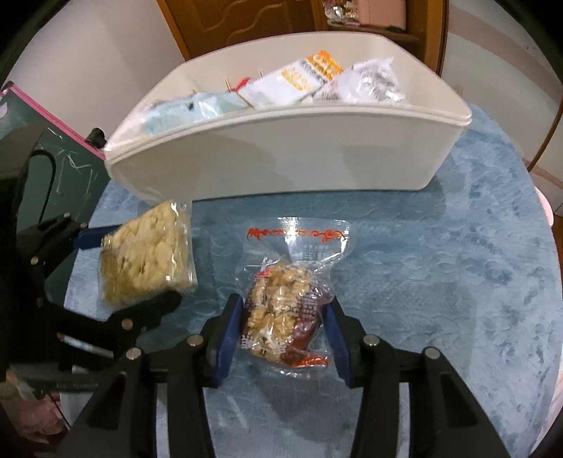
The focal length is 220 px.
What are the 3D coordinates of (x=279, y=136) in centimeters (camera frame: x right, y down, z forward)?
(-0.1, -6.3, 11.7)

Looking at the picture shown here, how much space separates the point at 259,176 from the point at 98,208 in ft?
0.955

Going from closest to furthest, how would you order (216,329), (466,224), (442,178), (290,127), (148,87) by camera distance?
(216,329) < (290,127) < (466,224) < (442,178) < (148,87)

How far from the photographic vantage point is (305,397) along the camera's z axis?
11.2 cm

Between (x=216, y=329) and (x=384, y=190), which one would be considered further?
(x=384, y=190)

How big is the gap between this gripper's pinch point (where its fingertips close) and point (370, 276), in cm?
6.2

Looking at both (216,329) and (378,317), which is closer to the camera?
(216,329)

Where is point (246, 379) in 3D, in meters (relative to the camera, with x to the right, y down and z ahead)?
(-0.024, 0.092, 0.124)

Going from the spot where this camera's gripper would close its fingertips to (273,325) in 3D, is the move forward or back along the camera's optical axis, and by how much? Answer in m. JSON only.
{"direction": "back", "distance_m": 0.034}

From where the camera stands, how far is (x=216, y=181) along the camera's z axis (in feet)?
0.538

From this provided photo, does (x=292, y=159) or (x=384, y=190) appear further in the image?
(x=384, y=190)

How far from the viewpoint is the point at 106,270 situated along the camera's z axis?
0.121m

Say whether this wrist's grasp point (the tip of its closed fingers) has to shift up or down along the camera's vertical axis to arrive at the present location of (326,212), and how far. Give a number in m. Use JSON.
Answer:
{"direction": "up", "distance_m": 0.060}

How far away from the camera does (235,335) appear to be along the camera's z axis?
0.091 m

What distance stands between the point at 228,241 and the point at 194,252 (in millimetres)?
33

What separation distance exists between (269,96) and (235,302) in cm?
17.5

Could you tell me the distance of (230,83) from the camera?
27.0 cm

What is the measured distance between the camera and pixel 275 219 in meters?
0.171

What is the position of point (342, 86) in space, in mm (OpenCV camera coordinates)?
(46, -121, 129)

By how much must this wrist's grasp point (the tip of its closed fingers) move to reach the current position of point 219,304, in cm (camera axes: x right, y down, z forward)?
(-4.7, 0.9, 2.0)

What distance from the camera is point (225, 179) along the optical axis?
0.162m

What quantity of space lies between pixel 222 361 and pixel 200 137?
0.124 meters

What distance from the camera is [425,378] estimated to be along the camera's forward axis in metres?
0.051

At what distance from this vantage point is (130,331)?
8.8 cm

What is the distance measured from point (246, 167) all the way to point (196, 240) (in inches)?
3.05

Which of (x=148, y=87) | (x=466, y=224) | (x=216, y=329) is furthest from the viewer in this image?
(x=148, y=87)

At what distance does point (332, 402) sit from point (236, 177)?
0.573 ft
